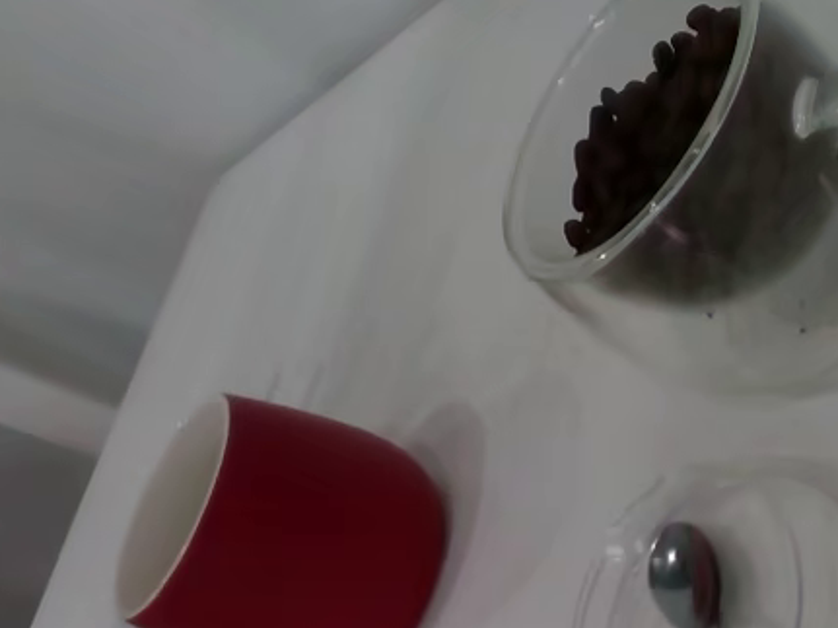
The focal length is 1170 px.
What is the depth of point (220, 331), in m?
0.77
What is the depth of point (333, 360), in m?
0.57
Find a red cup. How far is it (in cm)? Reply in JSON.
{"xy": [282, 555], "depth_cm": 36.5}
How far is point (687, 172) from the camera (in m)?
0.24
